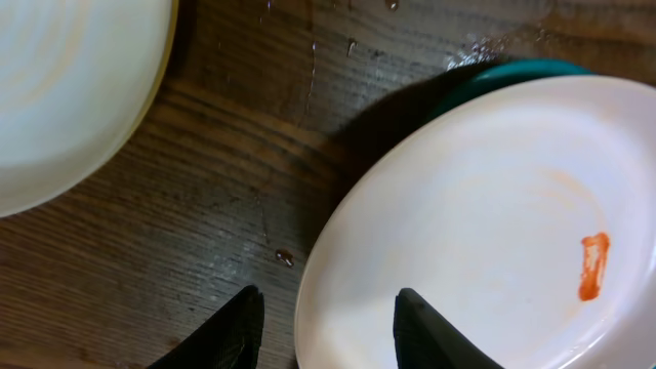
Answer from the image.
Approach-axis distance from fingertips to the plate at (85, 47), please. approx. 71 mm
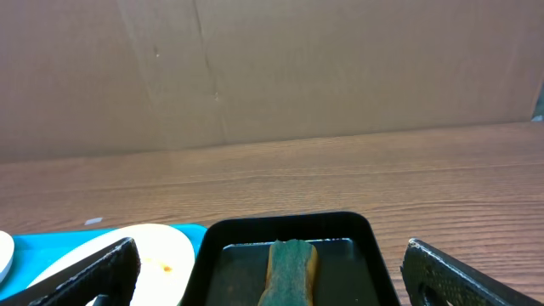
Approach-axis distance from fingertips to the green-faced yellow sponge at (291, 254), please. approx. 147 mm
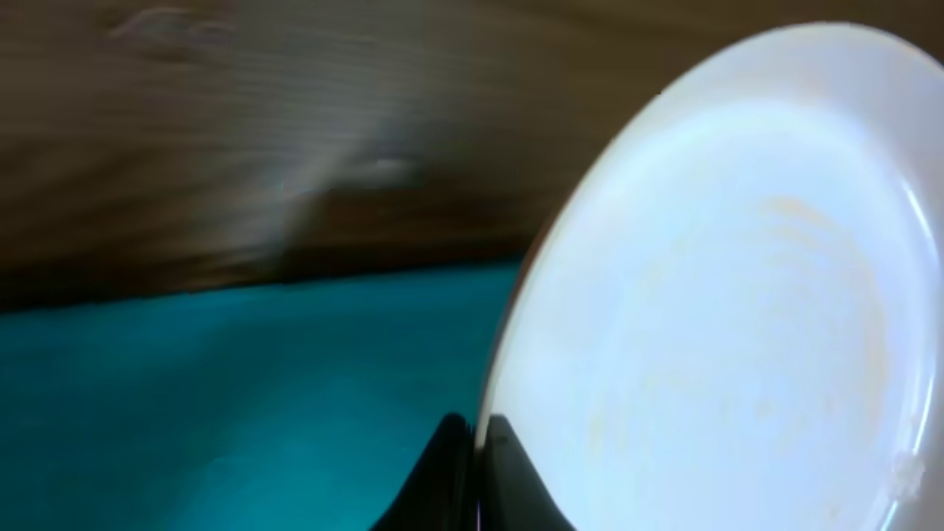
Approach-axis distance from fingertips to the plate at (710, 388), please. approx. 11 mm
